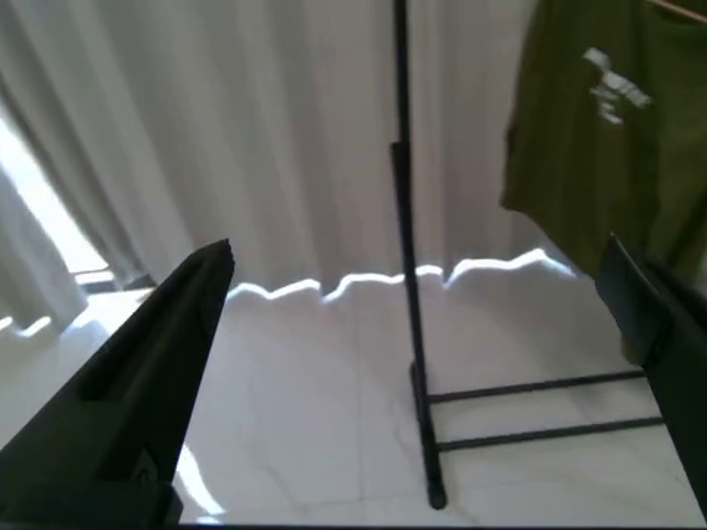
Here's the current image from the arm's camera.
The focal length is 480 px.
<question>Depth to point [439, 424], please.</question>
<answer>Approx. 1.20 m</answer>
<question>closer to camera: point [386, 59] or point [352, 255]?</question>
<answer>Point [386, 59]</answer>
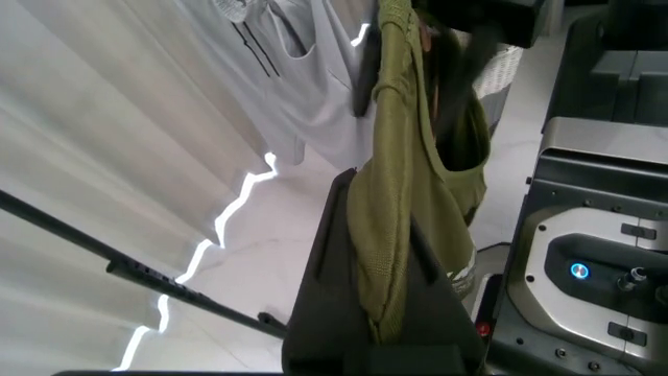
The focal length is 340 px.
<question>Depth to point [124, 65], please.</question>
<answer>Approx. 1.11 m</answer>
<question>closer to camera: point [234, 195] or point [353, 147]?</question>
<answer>Point [353, 147]</answer>
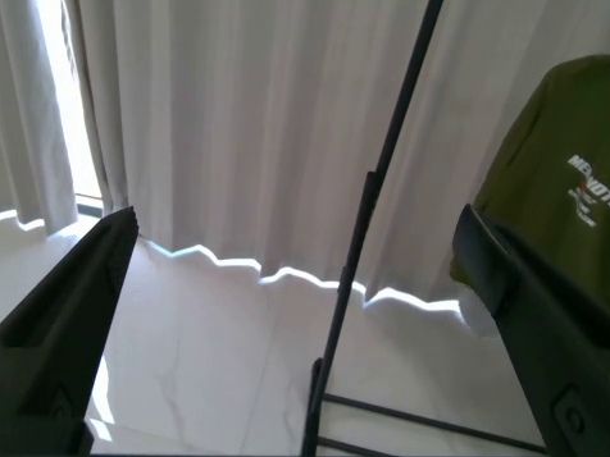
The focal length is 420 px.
<question>Depth to point [167, 46], please.</question>
<answer>Approx. 1.32 m</answer>
<question>closer to camera: point [160, 54] or point [405, 234]?</question>
<answer>Point [160, 54]</answer>
